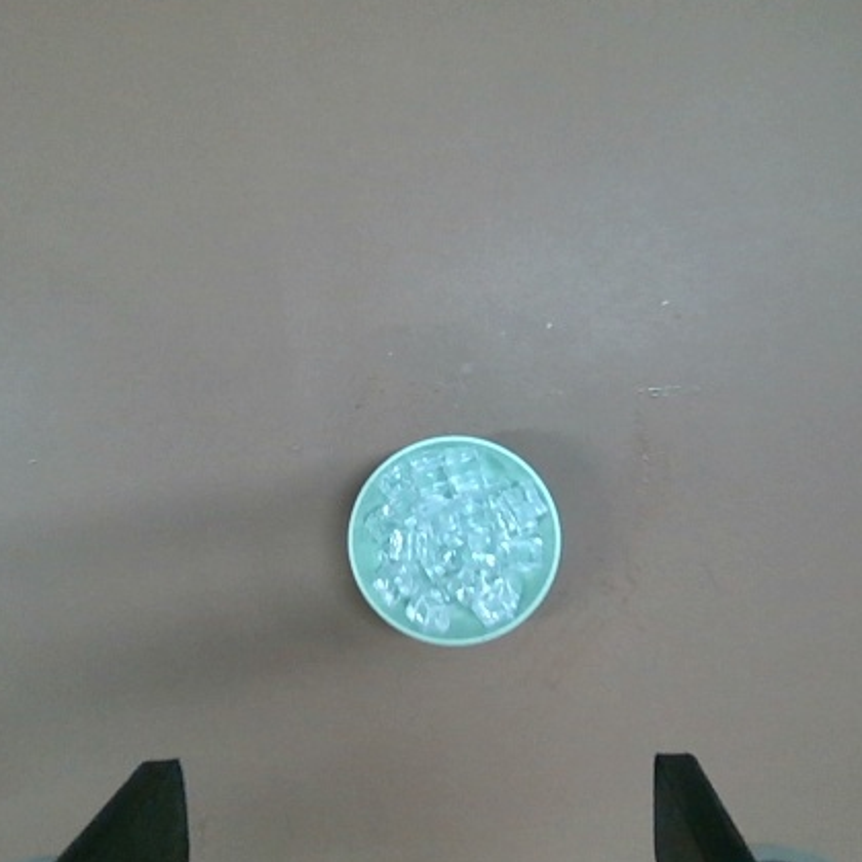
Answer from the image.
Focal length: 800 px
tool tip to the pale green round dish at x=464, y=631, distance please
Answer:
Distance is 36 cm.
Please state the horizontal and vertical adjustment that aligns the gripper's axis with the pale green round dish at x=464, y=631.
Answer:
It's 1 cm right and 8 cm down in the gripper's frame.
